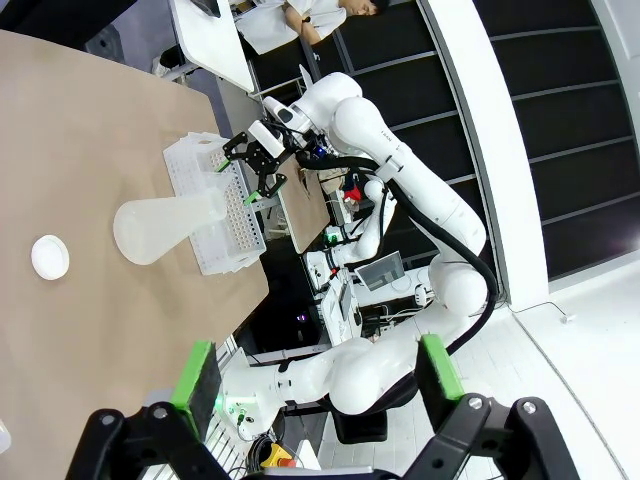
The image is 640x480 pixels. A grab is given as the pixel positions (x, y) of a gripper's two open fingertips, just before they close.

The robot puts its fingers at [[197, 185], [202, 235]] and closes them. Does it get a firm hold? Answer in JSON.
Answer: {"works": true}

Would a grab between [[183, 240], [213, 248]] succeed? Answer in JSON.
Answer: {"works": false, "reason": "misses"}

